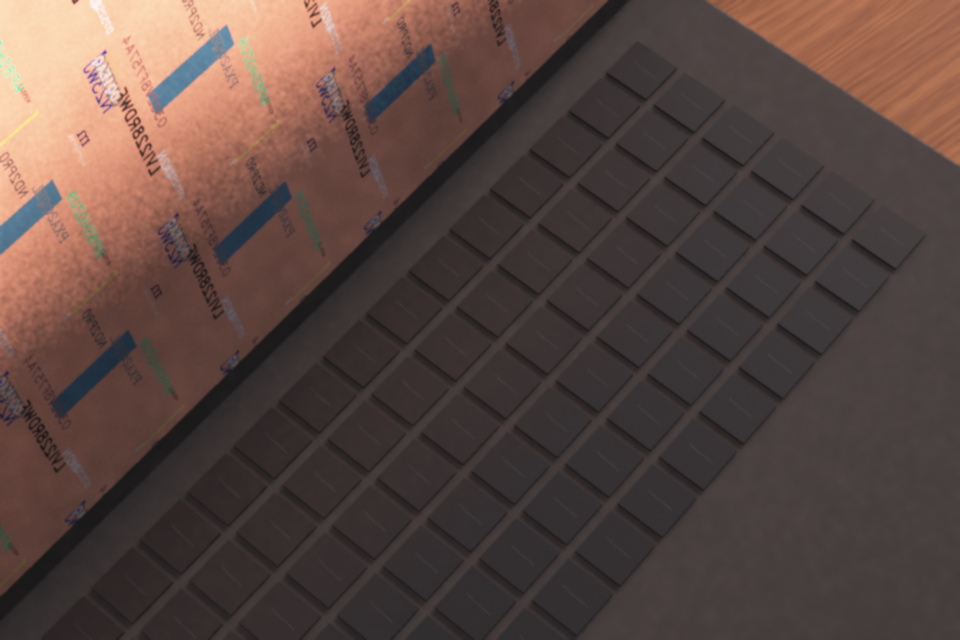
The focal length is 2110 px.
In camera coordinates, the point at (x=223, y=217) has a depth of 57 centimetres.
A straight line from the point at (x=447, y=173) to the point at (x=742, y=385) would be 11 centimetres long.
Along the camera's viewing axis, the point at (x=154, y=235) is 55 centimetres out.
